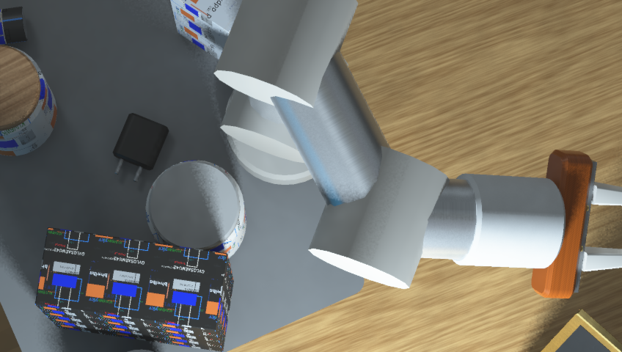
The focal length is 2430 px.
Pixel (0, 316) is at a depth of 10.4 ft.
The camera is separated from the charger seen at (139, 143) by 7.4 ft.
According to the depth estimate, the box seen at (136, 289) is 6.7 ft from the camera.
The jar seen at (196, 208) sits 7.1 ft from the camera.
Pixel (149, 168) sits 7.4 ft from the camera.
